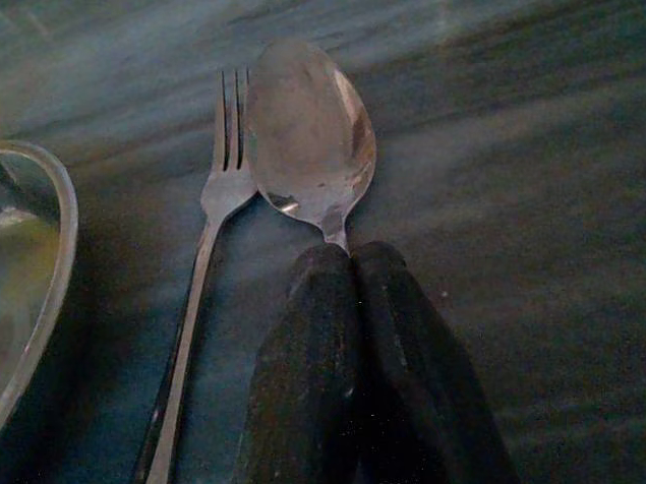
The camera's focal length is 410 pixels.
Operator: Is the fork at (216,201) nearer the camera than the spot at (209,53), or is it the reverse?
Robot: the fork at (216,201)
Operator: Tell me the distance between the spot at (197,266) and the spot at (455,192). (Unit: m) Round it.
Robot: about 0.07 meters
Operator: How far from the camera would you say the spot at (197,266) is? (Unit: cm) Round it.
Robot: about 11 centimeters
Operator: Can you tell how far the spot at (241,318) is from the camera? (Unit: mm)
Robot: about 107 millimeters
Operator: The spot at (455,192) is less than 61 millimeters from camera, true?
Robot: no
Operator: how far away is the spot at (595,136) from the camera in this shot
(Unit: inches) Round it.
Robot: about 4 inches
